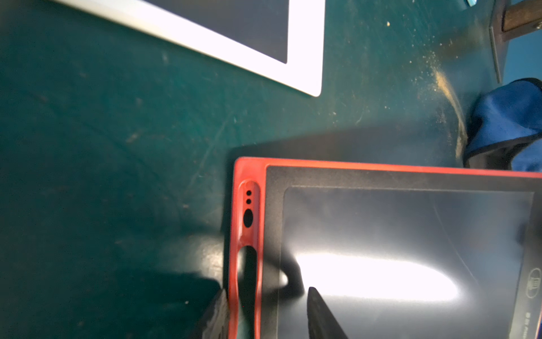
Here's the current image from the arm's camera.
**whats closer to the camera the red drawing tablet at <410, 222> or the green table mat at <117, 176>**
green table mat

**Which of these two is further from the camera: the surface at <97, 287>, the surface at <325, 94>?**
surface at <325, 94>

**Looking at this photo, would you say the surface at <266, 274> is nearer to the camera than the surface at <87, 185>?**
No.

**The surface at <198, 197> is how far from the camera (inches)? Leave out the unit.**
3.3

